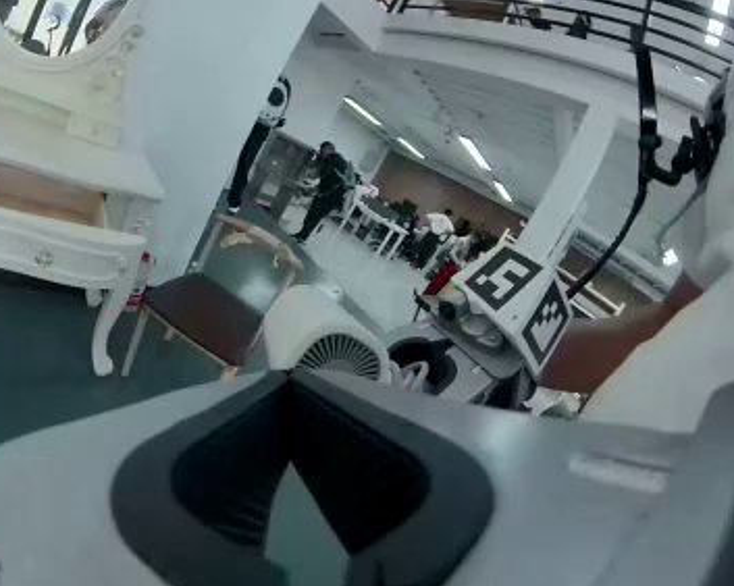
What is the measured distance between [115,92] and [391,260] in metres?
5.060

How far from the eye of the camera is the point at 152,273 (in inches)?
48.64

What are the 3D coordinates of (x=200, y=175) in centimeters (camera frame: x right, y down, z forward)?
(-68.3, -48.2, 111.5)

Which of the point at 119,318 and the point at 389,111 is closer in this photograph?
the point at 119,318

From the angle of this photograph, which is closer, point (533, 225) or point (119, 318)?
point (119, 318)

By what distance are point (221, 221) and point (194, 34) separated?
2.301ft

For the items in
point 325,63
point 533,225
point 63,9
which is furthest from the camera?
point 325,63

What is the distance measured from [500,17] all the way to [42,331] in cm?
420.6

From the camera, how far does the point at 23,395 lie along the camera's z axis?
0.628 m

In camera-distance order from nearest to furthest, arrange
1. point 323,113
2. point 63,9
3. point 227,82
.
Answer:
1. point 63,9
2. point 227,82
3. point 323,113

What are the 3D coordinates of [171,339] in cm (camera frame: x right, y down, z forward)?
(-85.8, 24.8, 125.0)

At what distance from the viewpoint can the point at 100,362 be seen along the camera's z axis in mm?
855

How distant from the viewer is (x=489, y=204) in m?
5.204

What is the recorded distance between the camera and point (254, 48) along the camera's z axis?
3.015 ft

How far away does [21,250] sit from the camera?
0.329 m

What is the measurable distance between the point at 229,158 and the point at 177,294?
2.091 ft

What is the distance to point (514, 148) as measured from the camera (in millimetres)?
4096

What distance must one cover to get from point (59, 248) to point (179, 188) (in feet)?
2.692

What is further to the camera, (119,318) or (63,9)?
(119,318)

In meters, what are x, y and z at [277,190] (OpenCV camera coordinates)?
(-1.188, -1.398, 3.997)

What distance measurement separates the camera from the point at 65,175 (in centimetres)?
45.0

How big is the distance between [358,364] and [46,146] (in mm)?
909

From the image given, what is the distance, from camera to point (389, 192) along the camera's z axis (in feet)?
17.524
